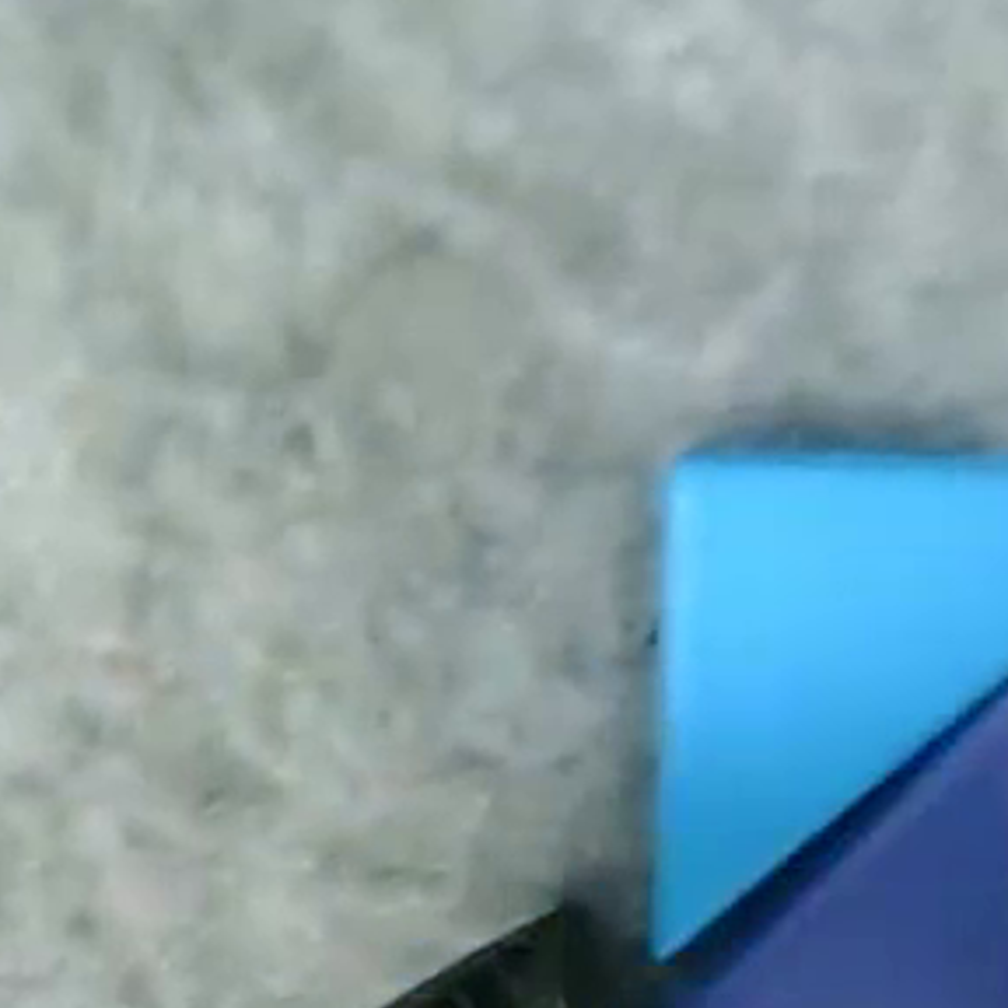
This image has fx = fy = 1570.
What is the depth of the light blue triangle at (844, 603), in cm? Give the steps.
True size ≈ 2.3 cm
Edges: (722, 453), (943, 725)
Apparent size = sqrt((943 - 722)^2 + (725 - 453)^2) = 350 px
Distance = focal length * true size / apparent size = 1570 * 2.3 / 350 = 10.3 cm
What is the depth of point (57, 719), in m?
0.111
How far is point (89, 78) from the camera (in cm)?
9.5
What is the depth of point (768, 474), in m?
0.098
